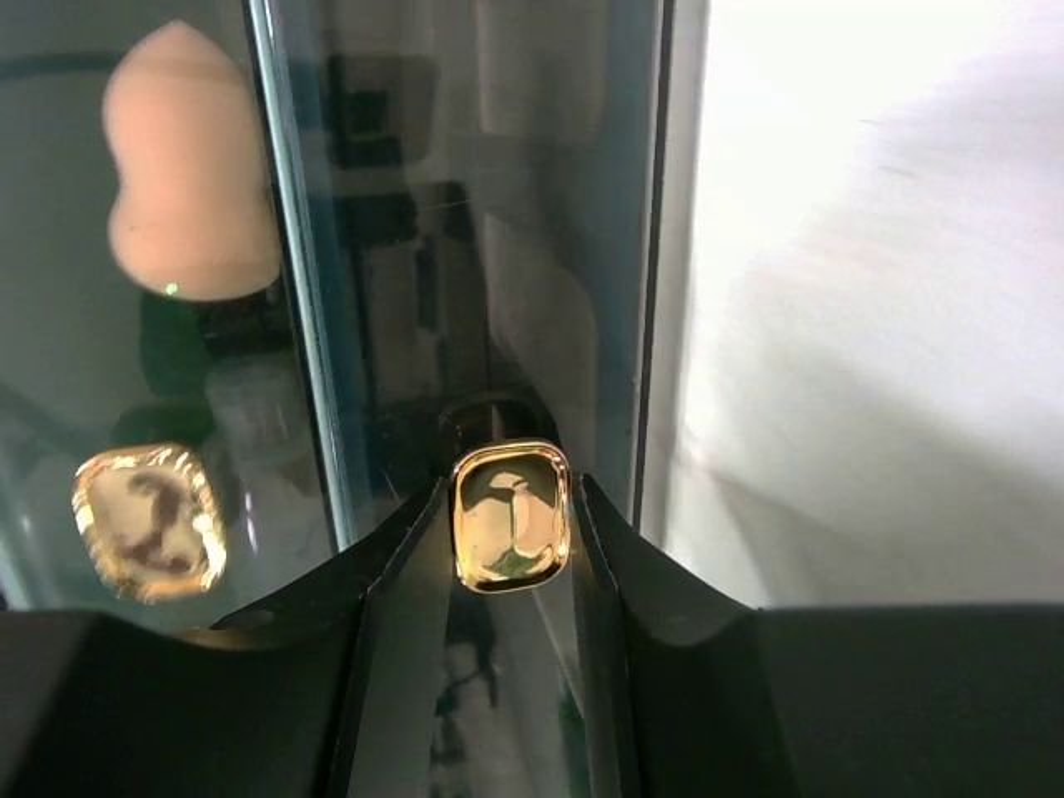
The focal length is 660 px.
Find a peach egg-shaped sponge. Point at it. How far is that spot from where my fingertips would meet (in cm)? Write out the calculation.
Where the fingertips would meet: at (512, 488), depth ≈ 14.9 cm
Peach egg-shaped sponge: at (187, 160), depth ≈ 14.2 cm
Ahead = object depth - fingertip depth = 14.2 - 14.9 = -0.7 cm
Right of the fingertips ≈ -7.1 cm
Down from the fingertips ≈ -7.2 cm
Straight-line distance = sqrt(ahead^2 + right^2 + down^2) = sqrt((-0.7)^2 + (-7.1)^2 + (-7.2)^2) = 10.1 cm
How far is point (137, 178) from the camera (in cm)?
14.2
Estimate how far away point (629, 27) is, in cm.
14.2
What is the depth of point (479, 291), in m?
0.157
